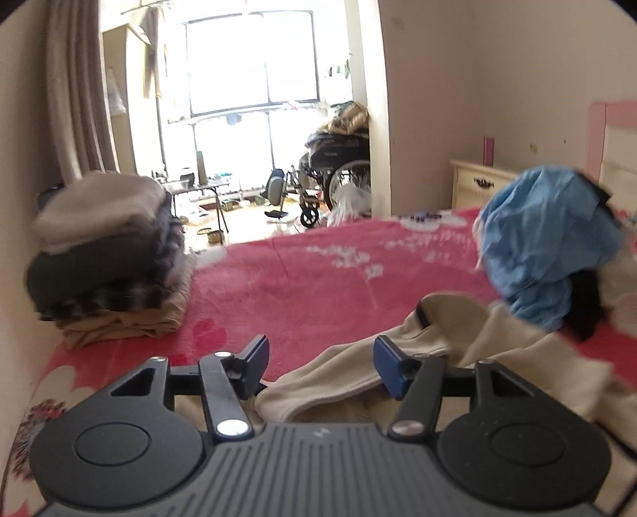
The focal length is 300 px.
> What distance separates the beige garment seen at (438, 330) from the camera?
about 0.32 m
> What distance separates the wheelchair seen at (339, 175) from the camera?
about 1.99 m
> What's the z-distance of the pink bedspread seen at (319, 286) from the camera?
about 0.47 m
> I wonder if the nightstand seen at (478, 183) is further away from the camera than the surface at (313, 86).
nope
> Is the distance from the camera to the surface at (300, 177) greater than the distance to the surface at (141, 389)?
yep
